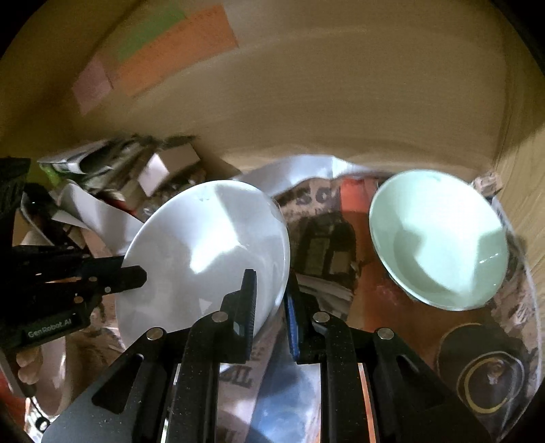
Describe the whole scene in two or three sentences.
Black gripper jaws reach up from the bottom of the view, with a shiny white rounded vessel near them and a pale green round dish to the right. Other items are cluttered on the left, where a black device and some fingertips also show. Behind everything is a plain tan backdrop with a few coloured patches at the upper left.
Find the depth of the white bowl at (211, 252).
17.9 cm
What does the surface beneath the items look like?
It has a busy, dark pattern with reddish-brown areas.
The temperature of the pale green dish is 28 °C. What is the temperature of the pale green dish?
28 °C
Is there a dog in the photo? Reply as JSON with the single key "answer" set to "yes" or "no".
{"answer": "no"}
